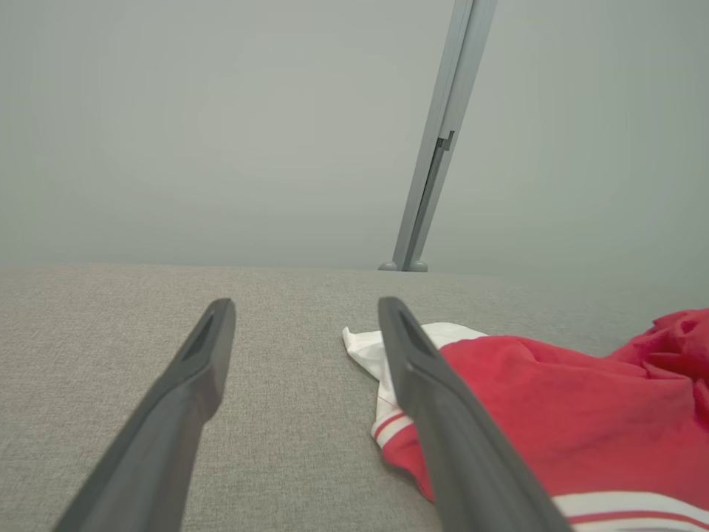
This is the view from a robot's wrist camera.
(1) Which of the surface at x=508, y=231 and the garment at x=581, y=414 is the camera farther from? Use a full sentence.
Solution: Comparing how far the surface at x=508, y=231 and the garment at x=581, y=414 are from the camera, the farther is the surface at x=508, y=231.
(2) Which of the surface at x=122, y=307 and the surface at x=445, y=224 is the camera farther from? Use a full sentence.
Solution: Comparing how far the surface at x=122, y=307 and the surface at x=445, y=224 are from the camera, the farther is the surface at x=445, y=224.
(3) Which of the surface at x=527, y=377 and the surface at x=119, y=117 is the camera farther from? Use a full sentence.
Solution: Comparing how far the surface at x=527, y=377 and the surface at x=119, y=117 are from the camera, the farther is the surface at x=119, y=117.
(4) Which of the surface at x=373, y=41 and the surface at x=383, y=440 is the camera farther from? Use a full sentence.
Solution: Comparing how far the surface at x=373, y=41 and the surface at x=383, y=440 are from the camera, the farther is the surface at x=373, y=41.
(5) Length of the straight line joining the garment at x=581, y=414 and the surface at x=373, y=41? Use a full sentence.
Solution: The actual distance between the garment at x=581, y=414 and the surface at x=373, y=41 is close to 0.583 m.
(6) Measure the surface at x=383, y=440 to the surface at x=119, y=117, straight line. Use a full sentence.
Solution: distance from the surface at x=383, y=440 to the surface at x=119, y=117 is roughly 0.613 m
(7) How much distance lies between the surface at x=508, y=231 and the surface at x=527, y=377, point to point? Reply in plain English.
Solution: Straight-line distance, the surface at x=508, y=231 to the surface at x=527, y=377: 0.659 m.
